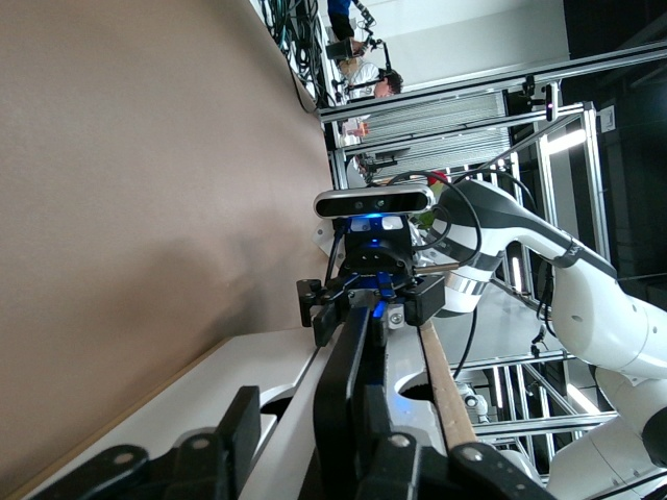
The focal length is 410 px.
Question: Estimate how far from the lens pixel 293,383 is. Give it in inches. Return JSON.
Answer: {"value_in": 10.6}

Question: Depth check: which is nearer the camera, pixel 105,96 or pixel 288,268? Return JSON.
Answer: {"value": "pixel 105,96"}

Question: How far do you reckon pixel 288,268 is from pixel 294,421, in inches? Return JSON.
Answer: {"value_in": 20.0}

Question: Where along the depth axis is pixel 294,421, counting from the camera, in inches? Return JSON.
Answer: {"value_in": 8.4}

Question: Ranking pixel 230,288 and pixel 171,67 by distance from the camera, which comes out farther? Return JSON.
Answer: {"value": "pixel 230,288"}

